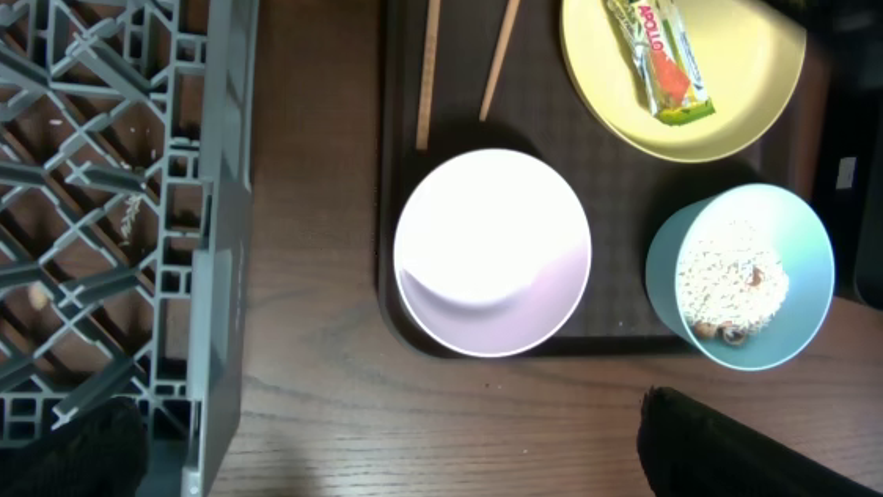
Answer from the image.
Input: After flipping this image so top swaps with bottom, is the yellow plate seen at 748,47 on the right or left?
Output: right
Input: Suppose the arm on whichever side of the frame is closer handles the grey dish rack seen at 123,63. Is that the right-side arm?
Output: no
